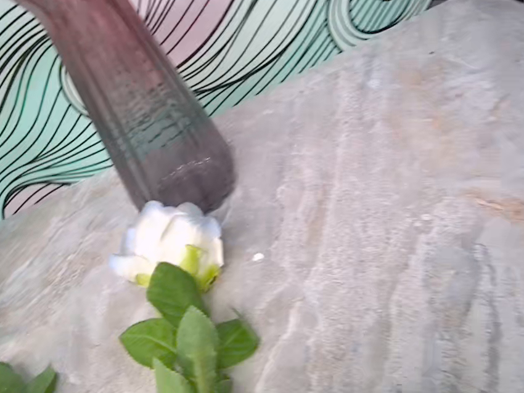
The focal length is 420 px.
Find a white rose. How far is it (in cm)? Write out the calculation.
Pixel: (172, 235)
Endpoints: (122, 242), (222, 247)
Apparent span = √((222 - 122)² + (247 - 242)²) = 100 px
Actual span ≈ 7.2 cm
Distance = focal length × actual span / apparent span = 420 × 7.2 / 100 = 30.2 cm
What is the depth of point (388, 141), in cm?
34.7
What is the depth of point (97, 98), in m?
0.32
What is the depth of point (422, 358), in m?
0.23
